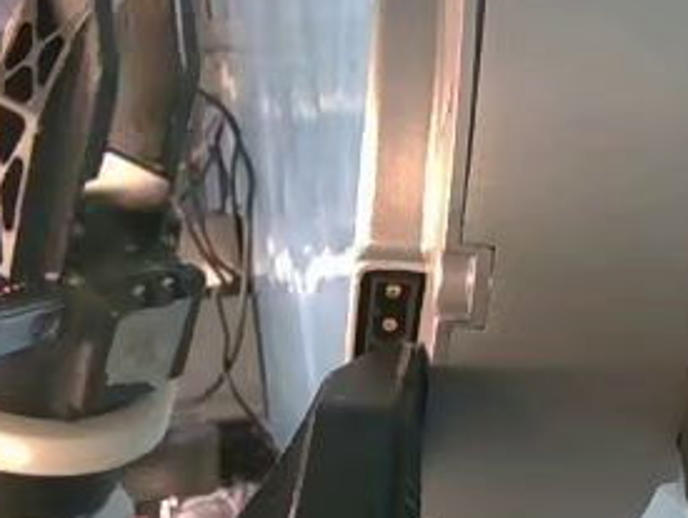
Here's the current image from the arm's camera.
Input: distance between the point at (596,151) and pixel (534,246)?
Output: Somewhere around 1.1 centimetres.
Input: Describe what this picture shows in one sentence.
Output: A close-up, slightly blurry view shows dark robotic parts on the left, a black tapered piece at the bottom, and a metallic frame beside a large plain grey panel, with loose cables in the background.
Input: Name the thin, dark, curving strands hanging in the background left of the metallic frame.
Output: Cables
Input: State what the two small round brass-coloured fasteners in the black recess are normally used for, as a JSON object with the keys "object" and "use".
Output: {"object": "screws", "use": "holding parts together"}
